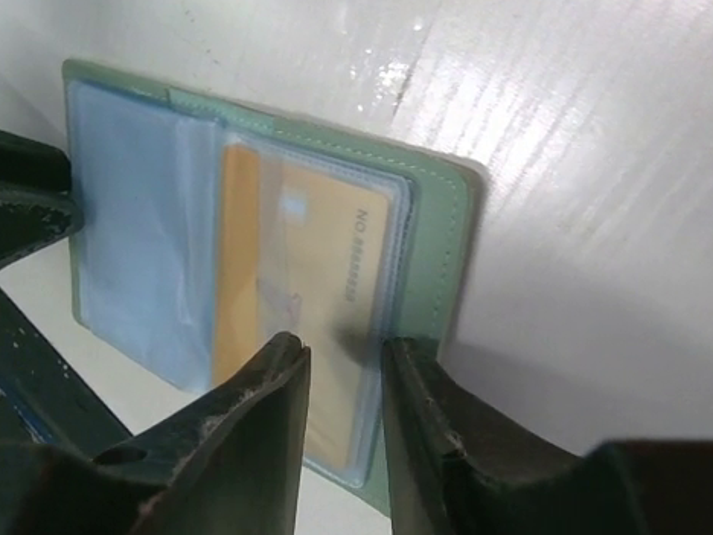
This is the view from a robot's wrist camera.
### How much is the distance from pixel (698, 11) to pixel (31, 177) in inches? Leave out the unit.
8.0

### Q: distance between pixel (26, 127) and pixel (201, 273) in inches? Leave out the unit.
4.3

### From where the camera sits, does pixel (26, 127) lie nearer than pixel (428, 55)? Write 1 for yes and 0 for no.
0

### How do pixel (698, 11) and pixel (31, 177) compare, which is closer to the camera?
pixel (698, 11)

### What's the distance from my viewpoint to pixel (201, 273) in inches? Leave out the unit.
7.4

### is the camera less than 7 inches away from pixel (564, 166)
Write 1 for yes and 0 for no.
1

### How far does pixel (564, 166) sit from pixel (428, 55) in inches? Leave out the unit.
1.5

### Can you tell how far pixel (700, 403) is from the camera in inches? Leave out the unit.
4.7

